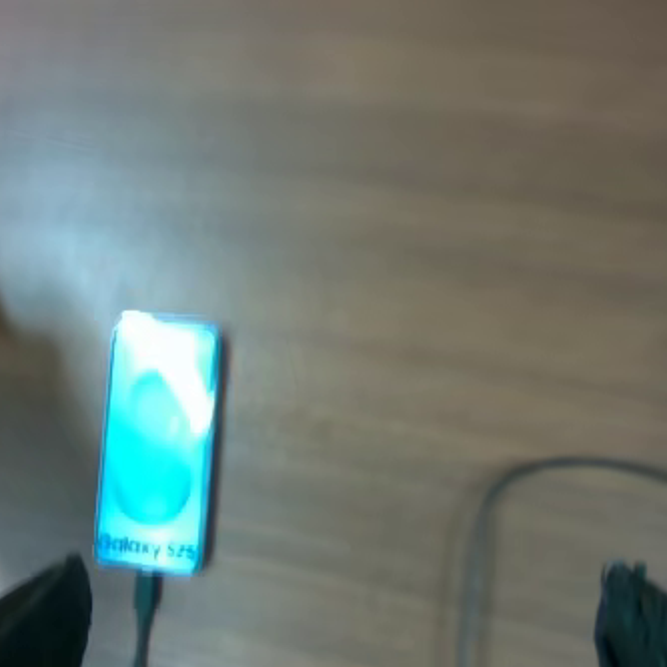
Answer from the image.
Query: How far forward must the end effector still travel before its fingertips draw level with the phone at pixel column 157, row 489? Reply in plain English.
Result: Looking down the gripper's axis, the fingertips are behind the phone at pixel column 157, row 489 by 25 cm.
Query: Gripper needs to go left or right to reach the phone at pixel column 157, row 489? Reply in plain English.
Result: Aligning the TCP with the phone at pixel column 157, row 489 requires a shift to the left.
